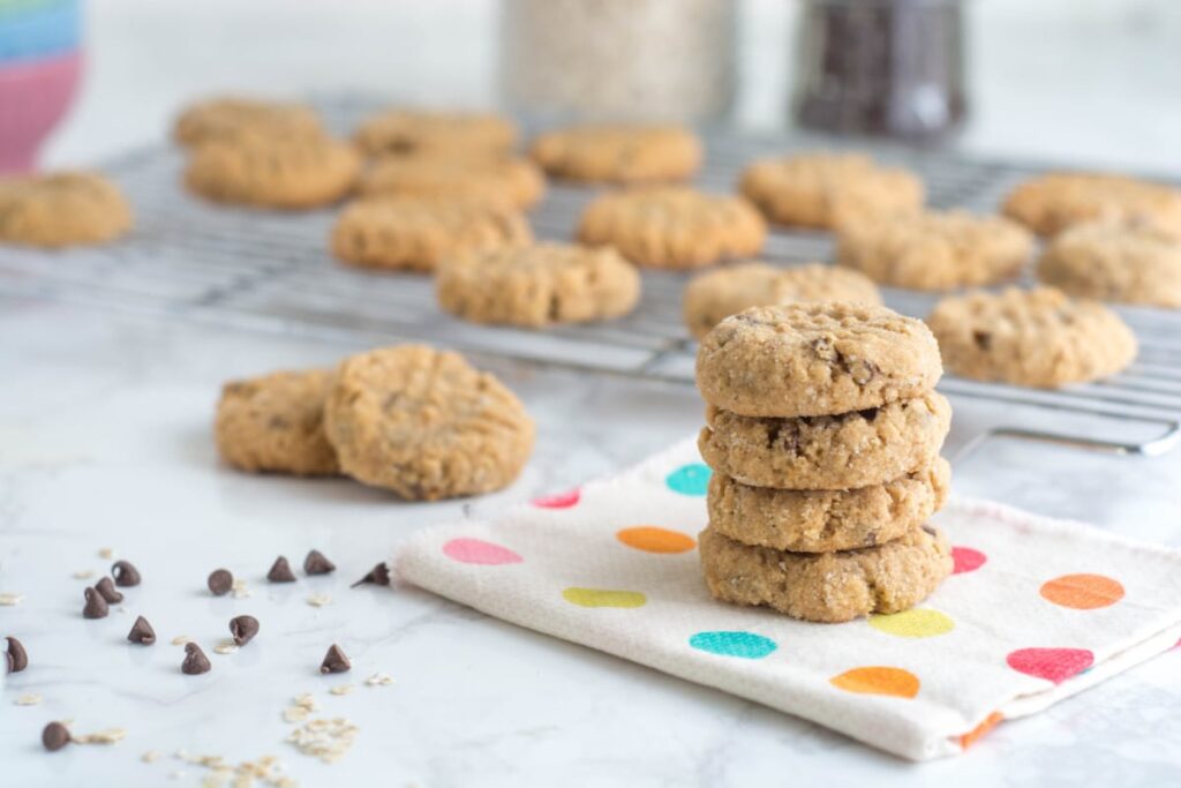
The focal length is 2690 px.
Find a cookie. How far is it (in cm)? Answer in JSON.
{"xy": [827, 445], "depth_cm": 56.1}
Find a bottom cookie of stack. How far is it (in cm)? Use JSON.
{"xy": [828, 575], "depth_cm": 57.3}
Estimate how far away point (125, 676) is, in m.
0.56
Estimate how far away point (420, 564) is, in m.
0.60
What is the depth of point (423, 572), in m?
0.60
